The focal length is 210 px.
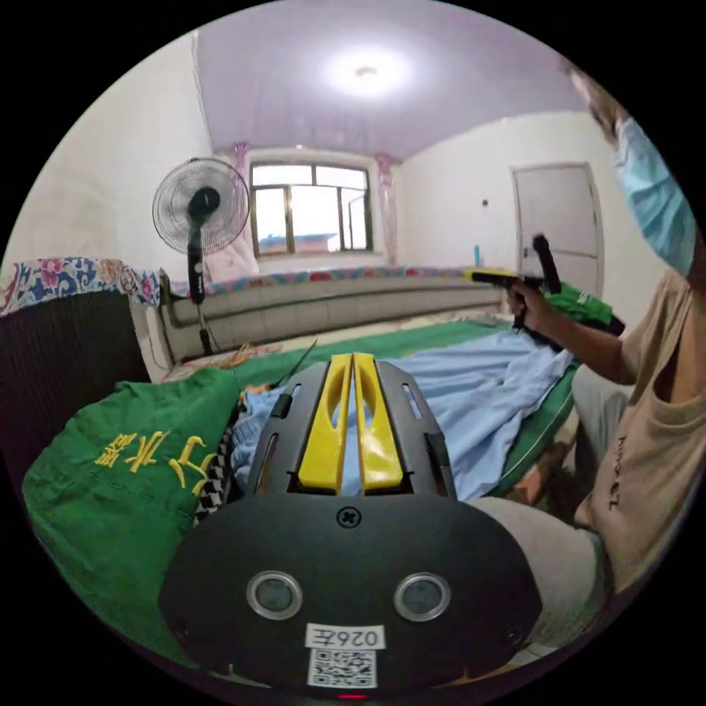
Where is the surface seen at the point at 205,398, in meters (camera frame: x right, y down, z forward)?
(-0.207, 0.053, 0.238)

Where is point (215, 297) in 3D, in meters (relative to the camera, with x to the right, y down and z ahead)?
(-0.941, -0.419, 1.161)

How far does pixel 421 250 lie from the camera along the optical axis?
137.02 inches

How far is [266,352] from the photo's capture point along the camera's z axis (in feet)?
2.90

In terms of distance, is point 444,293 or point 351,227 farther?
point 351,227

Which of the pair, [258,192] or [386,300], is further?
[258,192]

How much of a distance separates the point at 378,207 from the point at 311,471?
14.698 ft

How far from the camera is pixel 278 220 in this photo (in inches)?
113.06

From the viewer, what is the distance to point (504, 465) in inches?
11.22

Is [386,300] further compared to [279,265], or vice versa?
[279,265]

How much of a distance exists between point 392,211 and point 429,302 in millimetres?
2661

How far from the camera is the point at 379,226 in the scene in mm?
3545

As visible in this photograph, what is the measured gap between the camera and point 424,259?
3479 millimetres

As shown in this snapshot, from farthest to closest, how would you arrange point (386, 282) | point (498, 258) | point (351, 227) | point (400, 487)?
point (351, 227), point (498, 258), point (386, 282), point (400, 487)

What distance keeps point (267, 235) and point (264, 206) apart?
1.724ft

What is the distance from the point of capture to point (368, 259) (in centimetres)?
357.8

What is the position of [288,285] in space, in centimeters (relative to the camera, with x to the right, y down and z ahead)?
(-47.0, -52.0, 135.2)

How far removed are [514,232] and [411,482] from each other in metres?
3.40

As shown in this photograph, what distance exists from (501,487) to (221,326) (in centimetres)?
160.1

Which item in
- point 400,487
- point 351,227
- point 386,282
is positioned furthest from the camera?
point 351,227

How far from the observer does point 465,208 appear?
2469 millimetres

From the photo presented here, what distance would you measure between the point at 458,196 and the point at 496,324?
287.7 centimetres

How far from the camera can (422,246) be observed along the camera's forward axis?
341.8cm
